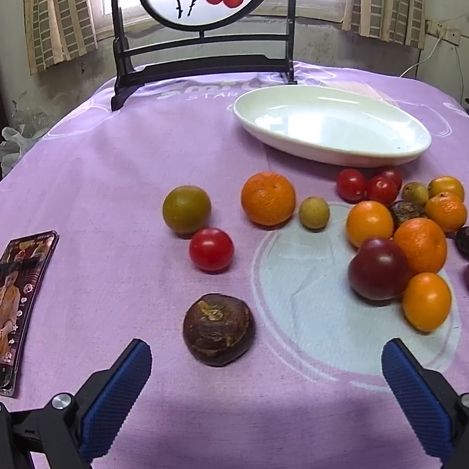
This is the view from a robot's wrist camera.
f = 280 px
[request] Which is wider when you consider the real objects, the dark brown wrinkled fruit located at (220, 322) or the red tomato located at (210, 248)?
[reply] the dark brown wrinkled fruit
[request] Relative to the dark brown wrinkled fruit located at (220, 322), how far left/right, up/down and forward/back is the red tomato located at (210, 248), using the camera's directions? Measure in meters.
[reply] left 0.012 m, up 0.042 m, forward 0.033 m
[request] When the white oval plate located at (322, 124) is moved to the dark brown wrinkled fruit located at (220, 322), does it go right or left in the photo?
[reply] left
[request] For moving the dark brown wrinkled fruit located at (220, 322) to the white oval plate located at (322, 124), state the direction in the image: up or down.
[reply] up
